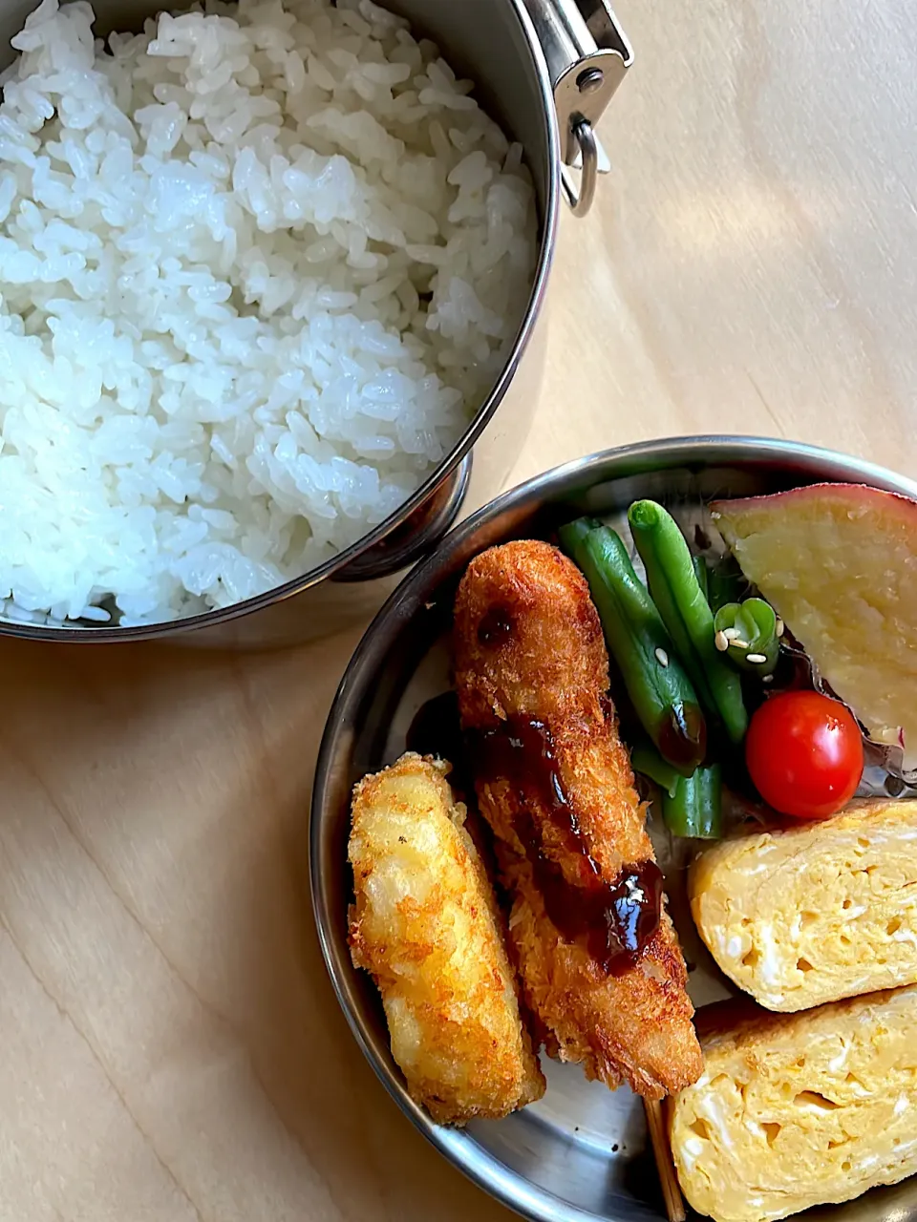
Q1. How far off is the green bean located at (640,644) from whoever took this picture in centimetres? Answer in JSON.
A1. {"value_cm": 30.3}

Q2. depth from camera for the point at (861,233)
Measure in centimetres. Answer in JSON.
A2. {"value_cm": 32.1}

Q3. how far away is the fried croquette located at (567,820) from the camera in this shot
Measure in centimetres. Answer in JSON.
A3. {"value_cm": 28.6}

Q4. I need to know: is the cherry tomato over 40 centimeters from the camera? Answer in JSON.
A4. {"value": false}

